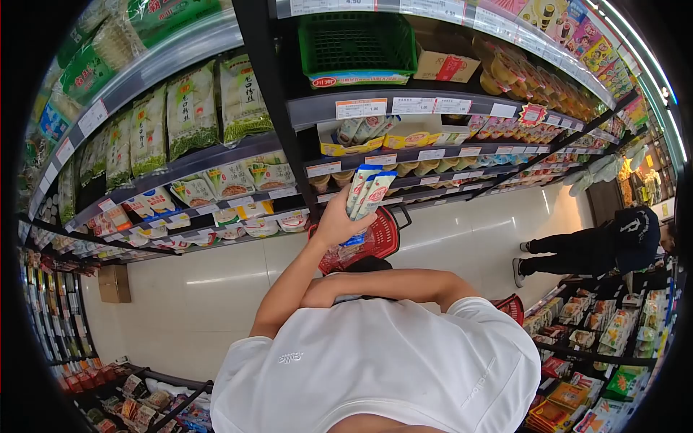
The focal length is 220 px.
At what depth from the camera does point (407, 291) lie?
1.350ft

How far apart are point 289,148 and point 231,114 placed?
0.149 metres

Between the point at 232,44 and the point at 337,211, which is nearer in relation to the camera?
the point at 232,44

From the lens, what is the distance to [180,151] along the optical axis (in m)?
0.359

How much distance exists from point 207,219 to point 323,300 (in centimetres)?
73.8

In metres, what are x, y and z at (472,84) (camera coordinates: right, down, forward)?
(0.280, -0.316, 0.400)

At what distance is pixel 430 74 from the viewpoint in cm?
37.1

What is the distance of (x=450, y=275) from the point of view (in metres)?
0.402

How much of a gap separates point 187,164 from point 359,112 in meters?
0.391

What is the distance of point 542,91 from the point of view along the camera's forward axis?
13.98 inches

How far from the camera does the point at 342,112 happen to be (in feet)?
1.204

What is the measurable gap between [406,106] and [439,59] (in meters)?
0.127

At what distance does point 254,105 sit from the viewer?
0.373 metres

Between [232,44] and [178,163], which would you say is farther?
[178,163]

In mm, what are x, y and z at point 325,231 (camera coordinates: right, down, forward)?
(-53, 26, 397)

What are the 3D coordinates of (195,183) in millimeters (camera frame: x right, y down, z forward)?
(-486, -104, 547)

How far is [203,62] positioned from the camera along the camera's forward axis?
1.052ft

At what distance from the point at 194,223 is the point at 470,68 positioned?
3.931 ft

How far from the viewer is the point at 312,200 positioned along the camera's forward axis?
0.818 m

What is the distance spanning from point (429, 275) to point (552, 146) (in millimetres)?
1007
